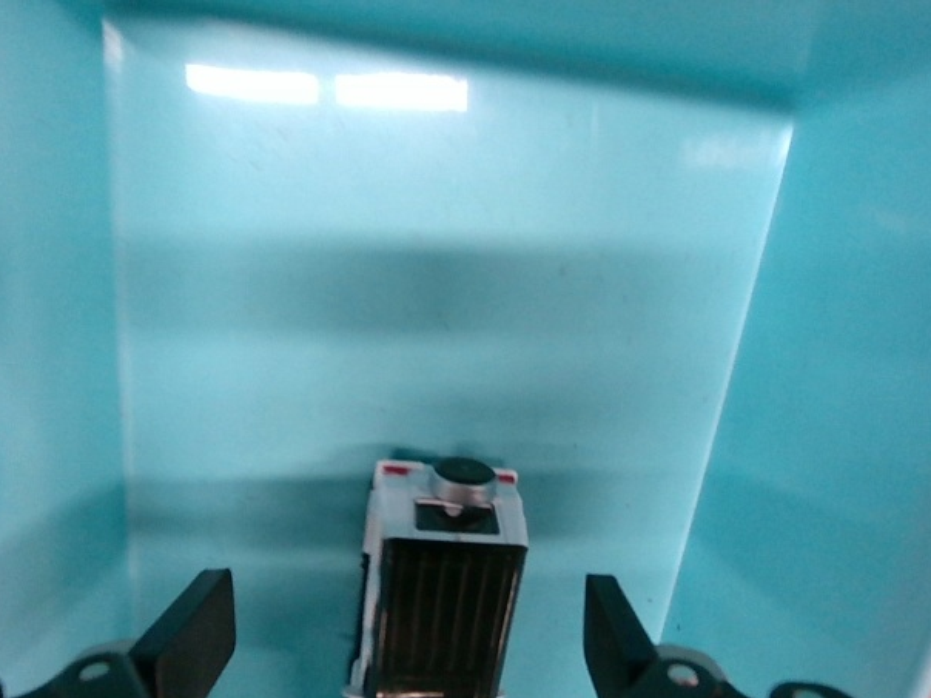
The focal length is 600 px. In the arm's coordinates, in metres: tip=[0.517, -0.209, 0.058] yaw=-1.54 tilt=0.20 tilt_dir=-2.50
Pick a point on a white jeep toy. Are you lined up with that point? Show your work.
White jeep toy: at (443, 598)
Going straight down, the gripper lands at: (411, 559)
Gap right in the image ≈ 0.009 m
Gap up in the image ≈ -0.014 m
Image right, in the arm's axes = (cos(yaw), sin(yaw)) = (cos(-1.54), sin(-1.54)) = (0.031, -1.000)
Image up, in the arm's axes = (-sin(yaw), cos(yaw)) = (1.000, 0.031)
Move = gap right * image right + gap up * image up = 0.009 * (0.031, -1.000) + (-0.014) * (1.000, 0.031) = (-0.014, -0.009) m
New position = tip + move = (0.517, -0.209) + (-0.014, -0.009) = (0.503, -0.218) m
Length of the move = sqrt((-0.014)^2 + (-0.009)^2) = 0.017 m
Lined up (within 0.02 m)? 0.017 < 0.02, so yes
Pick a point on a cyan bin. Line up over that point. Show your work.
Cyan bin: at (50, 308)
Going straight down, the gripper lands at: (411, 559)
Gap right in the image ≈ -0.094 m
Gap up in the image ≈ 0.076 m
Image right, in the arm's axes = (cos(yaw), sin(yaw)) = (cos(-1.54), sin(-1.54)) = (0.031, -1.000)
Image up, in the arm's axes = (-sin(yaw), cos(yaw)) = (1.000, 0.031)
Move = gap right * image right + gap up * image up = -0.094 * (0.031, -1.000) + 0.076 * (1.000, 0.031) = (0.073, 0.096) m
New position = tip + move = (0.517, -0.209) + (0.073, 0.096) = (0.590, -0.113) m
Length of the move = sqrt(0.073^2 + 0.096^2) = 0.121 m
Already lined up (within 0.02 m)? 0.121 >= 0.02, so no
